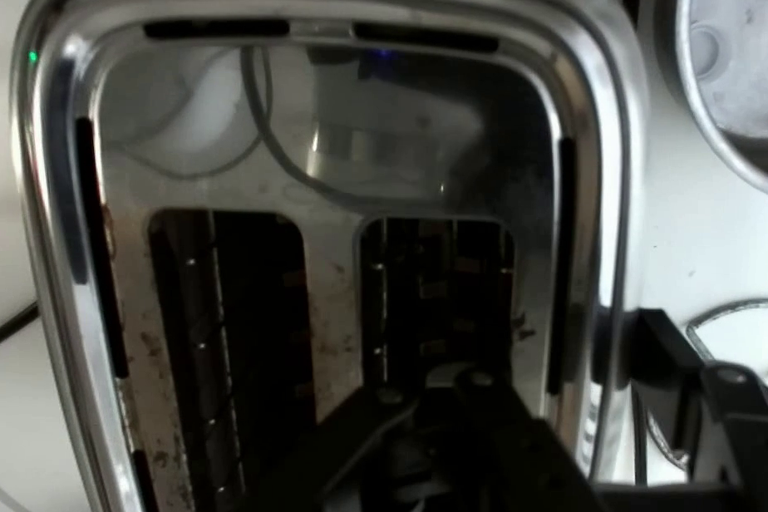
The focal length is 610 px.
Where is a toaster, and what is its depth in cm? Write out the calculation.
Position in the image: (330, 157)
Edge pixels: (35, 278), (637, 278)
Size in pixels = 637 - 35 = 602 px
Real size ≈ 13.8 cm
Depth = focal length * real size / size in pixels = 610 * 13.8 / 602 = 14.0 cm
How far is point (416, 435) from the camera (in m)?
0.115
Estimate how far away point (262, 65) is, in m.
0.125
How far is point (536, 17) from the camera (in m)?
0.120
